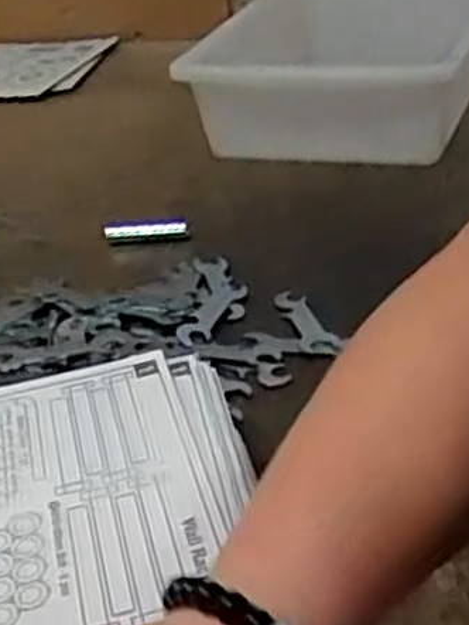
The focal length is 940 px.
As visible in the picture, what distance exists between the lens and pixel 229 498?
0.467 meters

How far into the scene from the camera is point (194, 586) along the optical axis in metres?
0.279

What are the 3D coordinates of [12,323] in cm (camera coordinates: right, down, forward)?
(-18.0, 0.9, 76.1)

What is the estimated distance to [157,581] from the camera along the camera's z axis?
1.360ft

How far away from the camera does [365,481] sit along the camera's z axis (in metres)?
0.296

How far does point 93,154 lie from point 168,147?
0.092 m

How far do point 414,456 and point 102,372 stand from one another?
0.301 m

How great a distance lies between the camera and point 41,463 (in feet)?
1.637

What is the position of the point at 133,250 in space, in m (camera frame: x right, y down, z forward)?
(-0.093, -0.056, 0.865)

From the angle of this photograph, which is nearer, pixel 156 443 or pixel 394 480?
pixel 394 480

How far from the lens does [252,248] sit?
2.786 feet

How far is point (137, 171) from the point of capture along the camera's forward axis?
1.035 meters

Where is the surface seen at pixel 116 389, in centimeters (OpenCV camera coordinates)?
(-6.9, 4.6, 55.3)

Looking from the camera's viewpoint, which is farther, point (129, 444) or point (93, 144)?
point (93, 144)

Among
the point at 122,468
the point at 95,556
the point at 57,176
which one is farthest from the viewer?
the point at 57,176

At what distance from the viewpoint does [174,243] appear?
873 millimetres

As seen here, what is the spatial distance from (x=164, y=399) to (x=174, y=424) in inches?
1.11

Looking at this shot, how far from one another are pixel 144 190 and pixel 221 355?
1.177ft

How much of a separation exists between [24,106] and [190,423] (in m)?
0.853

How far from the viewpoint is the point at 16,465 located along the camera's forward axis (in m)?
0.500

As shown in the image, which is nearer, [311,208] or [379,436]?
[379,436]

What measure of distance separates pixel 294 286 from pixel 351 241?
0.092 metres

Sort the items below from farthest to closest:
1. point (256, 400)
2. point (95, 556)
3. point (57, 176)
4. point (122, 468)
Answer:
point (57, 176) > point (256, 400) > point (122, 468) > point (95, 556)
